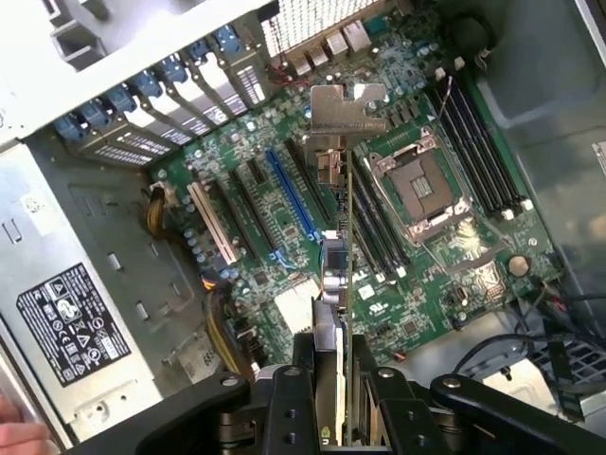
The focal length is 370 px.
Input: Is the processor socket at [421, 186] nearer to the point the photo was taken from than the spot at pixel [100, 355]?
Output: no
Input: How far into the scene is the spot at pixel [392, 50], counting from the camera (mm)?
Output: about 356 mm
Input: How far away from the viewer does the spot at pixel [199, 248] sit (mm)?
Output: about 364 mm
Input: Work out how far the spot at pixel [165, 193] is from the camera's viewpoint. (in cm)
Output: about 32.2 cm
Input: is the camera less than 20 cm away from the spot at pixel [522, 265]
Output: no
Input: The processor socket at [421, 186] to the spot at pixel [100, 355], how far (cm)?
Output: about 30.1 cm
